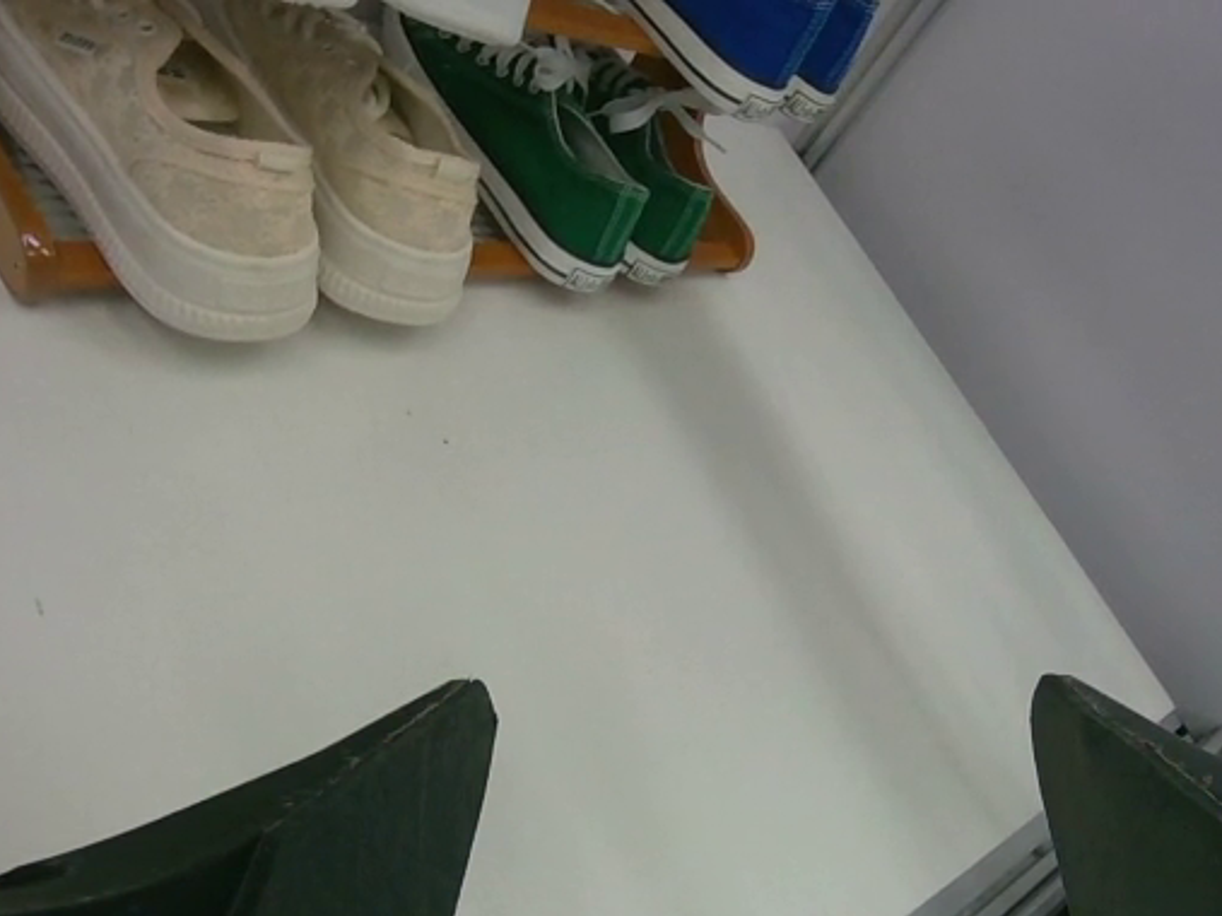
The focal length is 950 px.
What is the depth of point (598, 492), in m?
0.545
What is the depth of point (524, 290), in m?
0.602
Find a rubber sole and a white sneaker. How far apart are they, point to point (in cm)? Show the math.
Rubber sole: at (218, 295), depth ≈ 39.9 cm
White sneaker: at (153, 131), depth ≈ 37.0 cm
Difference across the image ≈ 5.7 cm
Depth difference = 39.9 - 37.0 = 2.9 cm
Distance = sqrt(difference across the image^2 + depth difference^2) = sqrt(5.7^2 + 2.9^2) = 6.4 cm
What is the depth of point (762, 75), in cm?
53.0
